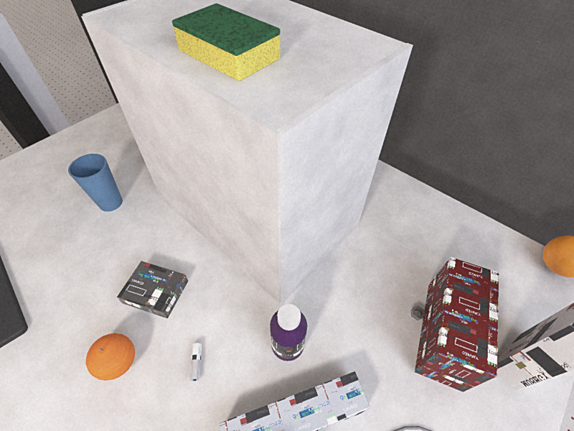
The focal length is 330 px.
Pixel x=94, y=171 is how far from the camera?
Approximately 65.1 centimetres
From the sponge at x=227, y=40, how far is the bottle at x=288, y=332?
Approximately 34.4 centimetres
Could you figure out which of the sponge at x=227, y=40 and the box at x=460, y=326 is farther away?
The box
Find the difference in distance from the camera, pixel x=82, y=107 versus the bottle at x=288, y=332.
Approximately 179.5 centimetres
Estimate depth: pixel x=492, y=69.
Approximately 69.4 centimetres
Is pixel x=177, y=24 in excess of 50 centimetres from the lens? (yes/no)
No
